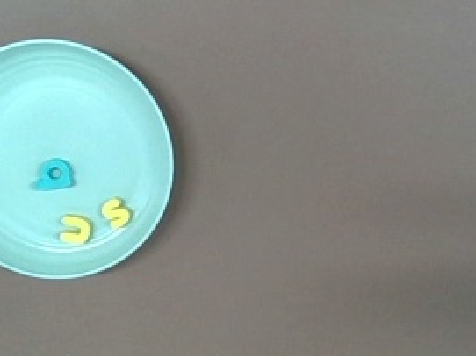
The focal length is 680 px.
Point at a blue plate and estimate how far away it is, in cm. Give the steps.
Pixel: (34, 106)
Edges: (51, 41), (51, 277)
Apparent size = 277 − 41 = 236 px
Physical size ≈ 19.8 cm
Distance = focal length × physical size ÷ apparent size = 680 × 19.8 ÷ 236 = 57.1 cm
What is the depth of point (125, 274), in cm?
59.7
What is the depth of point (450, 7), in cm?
55.4
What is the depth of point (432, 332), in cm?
60.8
